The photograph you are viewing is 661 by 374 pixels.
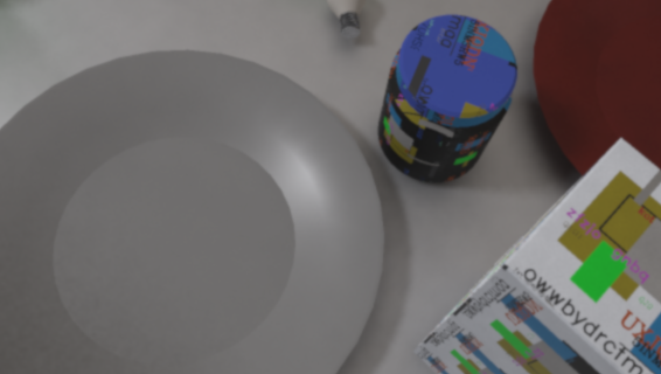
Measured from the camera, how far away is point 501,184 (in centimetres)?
44.9

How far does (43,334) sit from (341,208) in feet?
0.628

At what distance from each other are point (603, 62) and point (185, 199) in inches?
12.55

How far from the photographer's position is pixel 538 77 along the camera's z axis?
1.509 ft

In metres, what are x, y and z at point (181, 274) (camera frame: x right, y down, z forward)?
(-0.092, 0.054, 0.413)

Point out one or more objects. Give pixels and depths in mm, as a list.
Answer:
- plate [162,257]: 416 mm
- jar [445,97]: 364 mm
- bulb [347,4]: 471 mm

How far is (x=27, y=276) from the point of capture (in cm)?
40.5

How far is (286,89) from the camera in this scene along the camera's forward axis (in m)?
0.444

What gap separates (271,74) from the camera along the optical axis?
446 mm

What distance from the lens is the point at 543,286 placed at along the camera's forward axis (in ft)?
0.715

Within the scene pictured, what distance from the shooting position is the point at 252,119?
0.448m

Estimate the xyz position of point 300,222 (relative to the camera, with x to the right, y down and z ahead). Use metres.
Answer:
(-0.019, 0.023, 0.427)

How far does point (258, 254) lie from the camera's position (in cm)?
41.9
